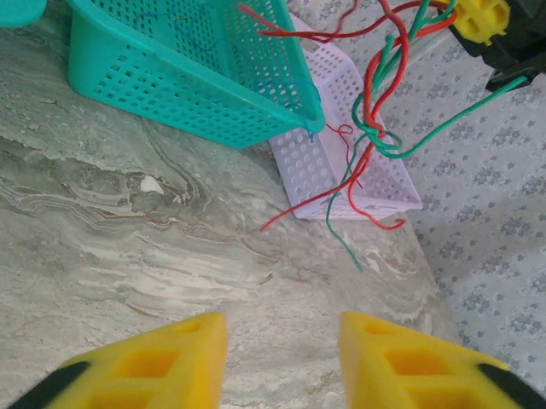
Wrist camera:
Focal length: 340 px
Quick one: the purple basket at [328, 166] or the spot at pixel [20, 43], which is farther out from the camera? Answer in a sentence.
My answer is the purple basket at [328, 166].
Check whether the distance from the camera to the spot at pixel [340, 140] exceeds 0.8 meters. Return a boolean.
false
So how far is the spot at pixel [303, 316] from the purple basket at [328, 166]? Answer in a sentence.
They're about 0.170 meters apart.
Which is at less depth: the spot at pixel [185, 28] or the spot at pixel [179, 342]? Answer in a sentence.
The spot at pixel [179, 342] is closest.
